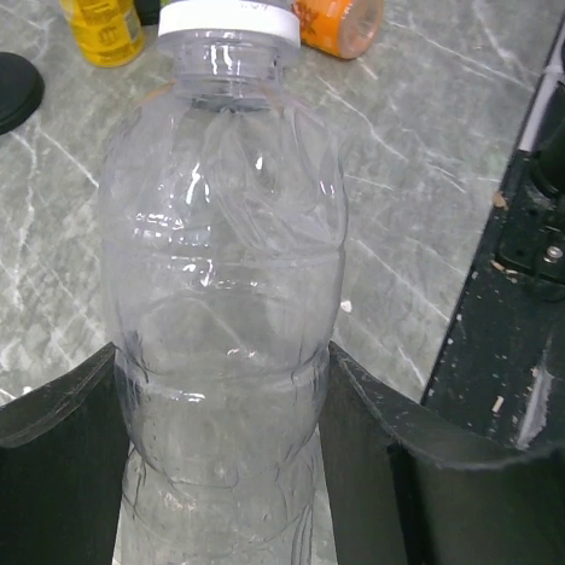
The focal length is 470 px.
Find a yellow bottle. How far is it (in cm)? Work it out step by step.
Pixel: (105, 29)
Opposite edges: (74, 33), (143, 33)
Size in the image = 143 - 74 = 69 px
Real size ~ 6.7 cm
Depth = focal length * real size / size in the image = 470 * 6.7 / 69 = 45.6 cm
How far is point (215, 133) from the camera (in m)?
0.094
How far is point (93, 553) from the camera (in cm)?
10.1
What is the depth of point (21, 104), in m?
0.456
